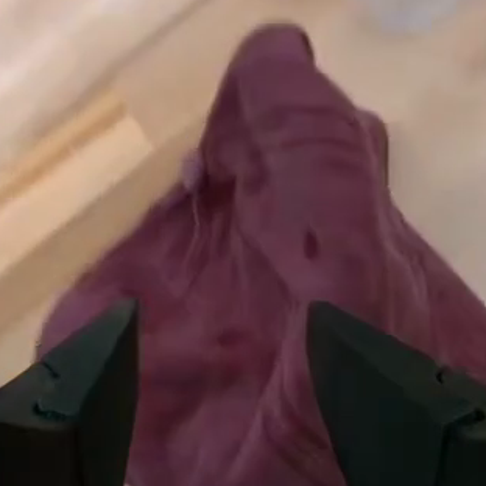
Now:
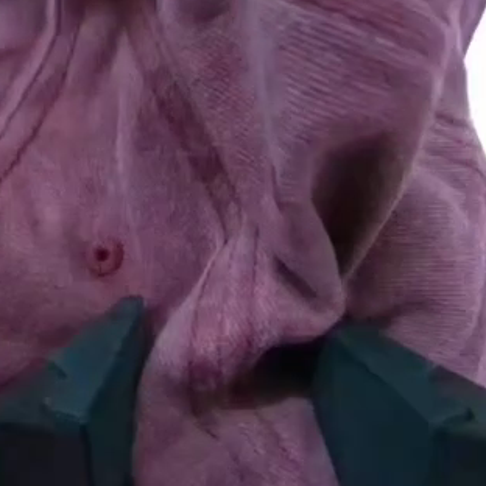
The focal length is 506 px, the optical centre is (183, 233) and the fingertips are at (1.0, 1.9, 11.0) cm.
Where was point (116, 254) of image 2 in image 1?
[236, 344]
